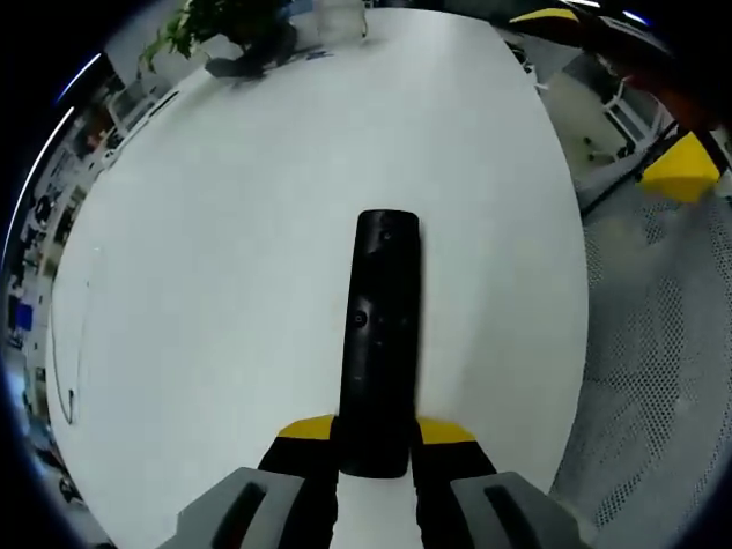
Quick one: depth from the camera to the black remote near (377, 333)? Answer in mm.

113 millimeters

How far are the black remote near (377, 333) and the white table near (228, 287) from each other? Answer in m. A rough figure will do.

0.12 meters

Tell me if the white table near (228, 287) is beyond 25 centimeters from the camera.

no

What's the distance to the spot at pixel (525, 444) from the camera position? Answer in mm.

104 millimeters

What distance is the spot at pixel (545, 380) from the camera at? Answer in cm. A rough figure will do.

12 centimeters

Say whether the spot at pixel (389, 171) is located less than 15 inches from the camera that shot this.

yes

